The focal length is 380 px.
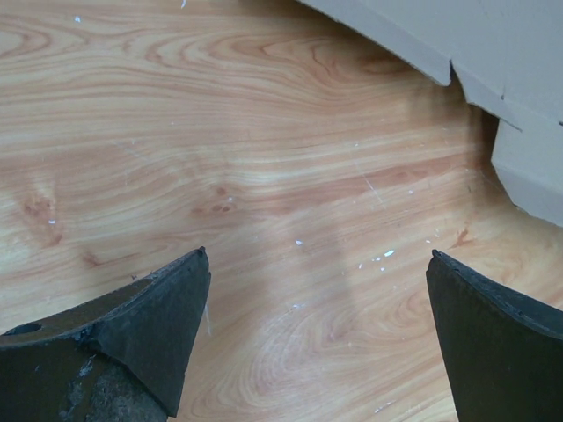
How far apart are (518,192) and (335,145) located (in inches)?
5.96

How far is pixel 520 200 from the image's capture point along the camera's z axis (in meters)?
0.275

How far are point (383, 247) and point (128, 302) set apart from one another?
0.669ft

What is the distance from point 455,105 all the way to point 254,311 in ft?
0.825

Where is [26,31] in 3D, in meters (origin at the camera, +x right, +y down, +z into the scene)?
(-0.137, -0.098, 0.221)

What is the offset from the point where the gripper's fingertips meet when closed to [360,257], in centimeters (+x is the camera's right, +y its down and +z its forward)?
(4.0, 1.3, 11.0)

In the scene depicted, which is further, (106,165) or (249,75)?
(249,75)

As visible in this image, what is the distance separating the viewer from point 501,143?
29.8cm

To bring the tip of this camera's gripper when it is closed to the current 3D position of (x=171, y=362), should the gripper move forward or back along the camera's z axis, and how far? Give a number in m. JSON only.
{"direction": "back", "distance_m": 0.033}

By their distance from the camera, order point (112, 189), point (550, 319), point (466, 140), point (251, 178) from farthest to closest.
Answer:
1. point (466, 140)
2. point (251, 178)
3. point (112, 189)
4. point (550, 319)

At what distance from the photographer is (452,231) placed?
292 millimetres

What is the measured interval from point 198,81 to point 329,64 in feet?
0.332

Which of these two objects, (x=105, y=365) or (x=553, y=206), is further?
(x=553, y=206)

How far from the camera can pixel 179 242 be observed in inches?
8.72

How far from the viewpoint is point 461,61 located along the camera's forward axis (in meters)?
0.302

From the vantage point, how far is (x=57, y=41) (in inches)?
8.84

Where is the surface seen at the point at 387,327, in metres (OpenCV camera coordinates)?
(0.073, 0.080, 0.253)

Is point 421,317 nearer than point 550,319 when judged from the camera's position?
No

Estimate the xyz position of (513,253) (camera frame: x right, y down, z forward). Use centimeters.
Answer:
(20.2, 3.7, 31.0)

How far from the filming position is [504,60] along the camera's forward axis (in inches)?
12.80

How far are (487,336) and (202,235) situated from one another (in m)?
0.168

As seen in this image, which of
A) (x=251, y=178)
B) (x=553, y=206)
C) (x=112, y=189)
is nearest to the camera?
(x=112, y=189)

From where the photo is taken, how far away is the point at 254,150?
250 millimetres

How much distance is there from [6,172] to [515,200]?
1.064ft

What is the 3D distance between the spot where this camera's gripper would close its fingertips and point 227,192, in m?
0.105

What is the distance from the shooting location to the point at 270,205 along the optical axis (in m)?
0.245

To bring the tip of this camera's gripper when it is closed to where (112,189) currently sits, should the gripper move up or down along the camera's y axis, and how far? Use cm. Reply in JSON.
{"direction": "up", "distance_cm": 3.1}
